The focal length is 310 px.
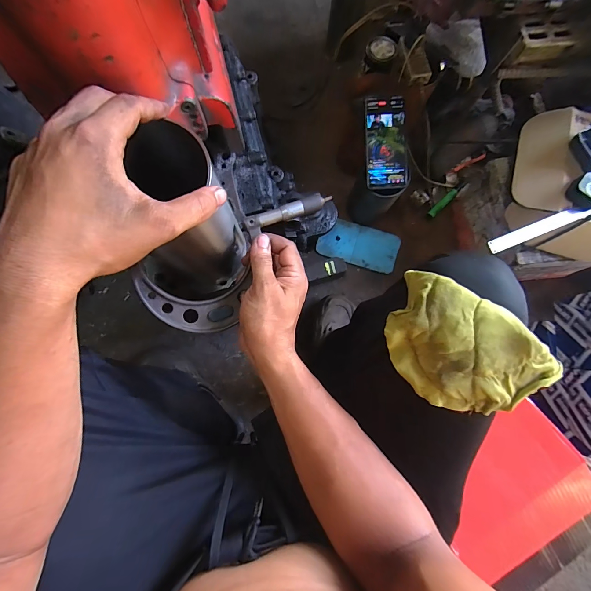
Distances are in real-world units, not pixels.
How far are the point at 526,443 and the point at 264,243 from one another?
484 mm

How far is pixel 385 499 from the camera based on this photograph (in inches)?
11.17

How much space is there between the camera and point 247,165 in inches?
18.28

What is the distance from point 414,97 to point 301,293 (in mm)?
573

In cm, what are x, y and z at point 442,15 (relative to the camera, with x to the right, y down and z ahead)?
(34.0, -64.7, 72.7)

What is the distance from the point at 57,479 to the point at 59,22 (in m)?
0.317

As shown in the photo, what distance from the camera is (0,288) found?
17.1cm

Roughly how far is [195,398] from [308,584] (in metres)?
0.345

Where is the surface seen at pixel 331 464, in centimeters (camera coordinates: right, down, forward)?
(3.4, 15.7, 29.2)

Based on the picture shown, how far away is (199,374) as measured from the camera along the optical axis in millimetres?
682

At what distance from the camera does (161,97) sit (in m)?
0.285

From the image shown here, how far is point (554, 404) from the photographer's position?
53.6 centimetres

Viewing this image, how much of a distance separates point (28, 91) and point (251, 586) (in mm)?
466

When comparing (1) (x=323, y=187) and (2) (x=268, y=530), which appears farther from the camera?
(1) (x=323, y=187)

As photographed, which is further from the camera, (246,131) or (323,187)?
(323,187)

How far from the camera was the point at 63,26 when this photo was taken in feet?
0.673

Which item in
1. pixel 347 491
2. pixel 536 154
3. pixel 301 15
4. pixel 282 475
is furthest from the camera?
pixel 301 15

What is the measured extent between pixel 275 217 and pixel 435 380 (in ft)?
0.728

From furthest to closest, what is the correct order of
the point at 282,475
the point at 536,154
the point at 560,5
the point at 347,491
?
1. the point at 536,154
2. the point at 560,5
3. the point at 282,475
4. the point at 347,491

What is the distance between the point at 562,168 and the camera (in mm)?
523

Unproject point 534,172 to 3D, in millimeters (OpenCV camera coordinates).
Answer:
(408, -210, 535)

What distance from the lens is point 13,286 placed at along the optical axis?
0.172 meters

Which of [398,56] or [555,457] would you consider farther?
[398,56]
